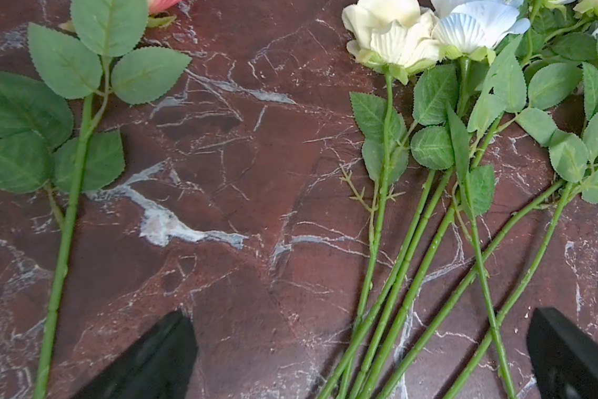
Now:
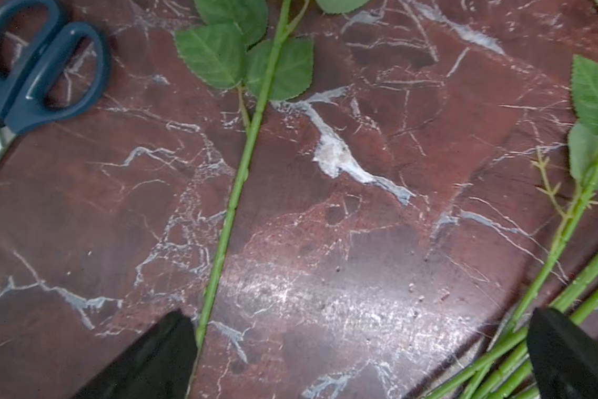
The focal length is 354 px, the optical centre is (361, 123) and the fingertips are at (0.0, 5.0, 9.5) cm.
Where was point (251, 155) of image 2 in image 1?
[70, 250]
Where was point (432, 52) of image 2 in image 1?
[237, 115]
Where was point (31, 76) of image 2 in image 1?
out of view
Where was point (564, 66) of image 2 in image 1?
[344, 101]
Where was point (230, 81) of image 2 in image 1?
[34, 183]
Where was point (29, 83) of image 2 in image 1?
out of view
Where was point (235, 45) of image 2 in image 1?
[36, 149]
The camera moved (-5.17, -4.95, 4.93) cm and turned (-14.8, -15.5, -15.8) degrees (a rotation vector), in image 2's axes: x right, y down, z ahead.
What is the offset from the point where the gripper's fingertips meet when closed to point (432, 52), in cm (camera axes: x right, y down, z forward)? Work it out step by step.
Same point in image 1: (237, 115)
Lens distortion: small
With the camera's turn undone = (237, 115) rotated by (14.8, 15.5, 15.8) degrees = (353, 4)
Parallax in x = 353 - 432 = -79 px
Pixels from centre = 353 - 361 = -8 px
Depth = (focal length * move right - pixels from centre * move ahead) / parallax = (354 * (-5.17) - (-8) * 4.93) / (-79) = (-1830.18 - (-39.44)) / (-79) = -1790.74 / (-79) = 22.7 cm
Right of the camera ≈ 4.6 cm
Down from the camera ≈ -4.2 cm
From the fingertips = (right, down, depth) - fingertips = (4.6, -4.2, 22.7) - (0.0, 5.0, 9.5) = (4.6, -9.2, 13.2) cm
If I closed now, would that point be between the fingertips? no
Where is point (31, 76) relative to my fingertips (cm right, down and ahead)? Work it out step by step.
Same point in image 1: out of view, so can't triangulate
Depth by eye ≈ 19.2 cm
Right of the camera ≈ -18.0 cm
Down from the camera ≈ -2.4 cm
From the fingertips = (right, down, depth) - fingertips = (-18.0, -2.4, 19.2) - (0.0, 5.0, 9.5) = (-18.0, -7.4, 9.7) cm
If I closed now, would that point be between the fingertips? no
